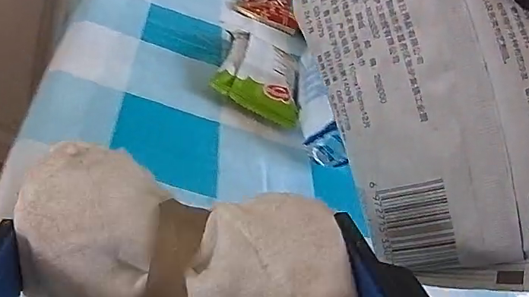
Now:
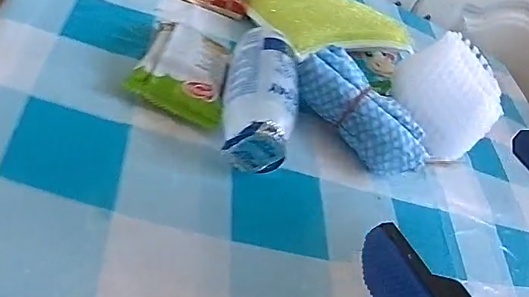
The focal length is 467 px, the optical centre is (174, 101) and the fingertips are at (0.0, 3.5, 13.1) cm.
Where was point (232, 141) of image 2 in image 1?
[313, 138]
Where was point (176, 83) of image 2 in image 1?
[258, 86]
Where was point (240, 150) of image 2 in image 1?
[324, 145]
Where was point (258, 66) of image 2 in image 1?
[325, 73]
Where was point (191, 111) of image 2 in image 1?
[271, 111]
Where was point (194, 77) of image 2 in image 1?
[273, 81]
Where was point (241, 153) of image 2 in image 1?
[325, 148]
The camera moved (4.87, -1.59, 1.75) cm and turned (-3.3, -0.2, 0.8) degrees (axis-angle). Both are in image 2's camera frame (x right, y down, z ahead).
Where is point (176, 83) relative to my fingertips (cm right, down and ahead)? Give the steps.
Match in image 1: (258, 86)
Lens distortion: small
Without the rotation = (258, 86) rotated by (3.3, 0.2, -0.8) degrees = (260, 58)
Shift in x = 260 - 176 = 84 px
Pixels from centre = 260 - 174 = 86 px
Depth = (focal length × move right - pixels from centre × move ahead) / shift = (467 × 4.87 - 86 × 1.75) / 84 = (2274.29 - 150.5) / 84 = 2123.79 / 84 = 25.3 cm
Right of the camera = (x - centre x) × depth / focal length = (176 - 174) × 25.3 / 467 = 0.1 cm
Down from the camera = (y - centre y) × depth / focal length = (83 - 101) × 25.3 / 467 = -1.0 cm
Offset = (right, down, depth) - fingertips = (0.1, -1.0, 25.3) - (0.0, 3.5, 13.1) = (0.1, -4.5, 12.2) cm
Between the fingers? no
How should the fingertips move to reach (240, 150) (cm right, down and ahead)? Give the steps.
Match in image 1: (324, 145)
Lens distortion: small
Without the rotation = (324, 145) rotated by (3.3, 0.2, -0.8) degrees = (326, 116)
Shift in x = 326 - 240 = 86 px
Pixels from centre = 326 - 174 = 152 px
Depth = (focal length × move right - pixels from centre × move ahead) / shift = (467 × 4.87 - 152 × 1.75) / 86 = (2274.29 - 266) / 86 = 2008.29 / 86 = 23.4 cm
Right of the camera = (x - centre x) × depth / focal length = (240 - 174) × 23.4 / 467 = 3.3 cm
Down from the camera = (y - centre y) × depth / focal length = (150 - 101) × 23.4 / 467 = 2.5 cm
Offset = (right, down, depth) - fingertips = (3.3, 2.5, 23.4) - (0.0, 3.5, 13.1) = (3.3, -1.0, 10.3) cm
Between the fingers? no
